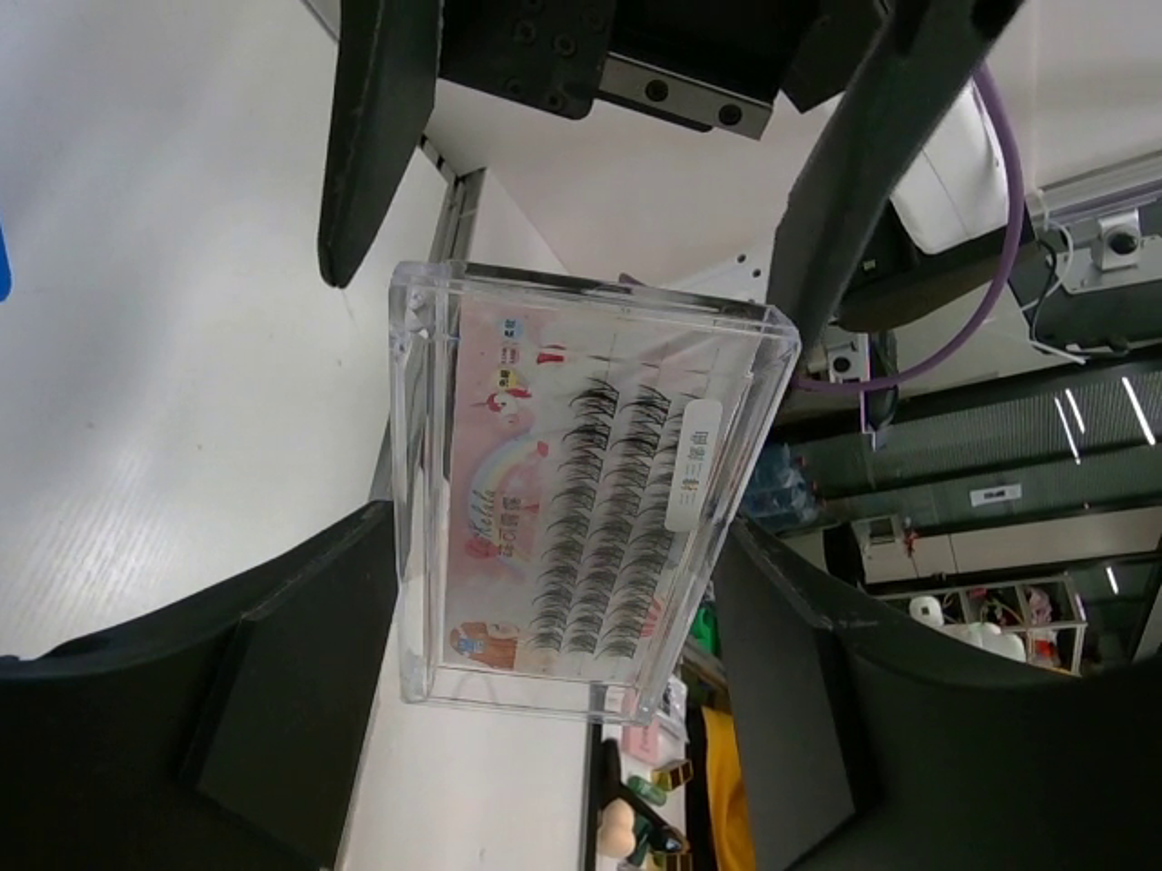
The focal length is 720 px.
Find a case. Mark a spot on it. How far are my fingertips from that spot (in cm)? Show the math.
Where the fingertips would meet: at (551, 521), depth ≈ 14.9 cm
Case: at (583, 421), depth ≈ 11.7 cm
Forward = object depth - fingertip depth = 11.7 - 14.9 = -3.2 cm
Right of the fingertips ≈ 0.7 cm
Down from the fingertips ≈ -2.0 cm
Total distance = √(forward² + right² + down²) = √((-3.2)² + 0.7² + (-2.0)²) = 3.8 cm
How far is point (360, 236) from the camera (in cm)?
13.9
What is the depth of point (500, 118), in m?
0.740
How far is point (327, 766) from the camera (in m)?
0.108
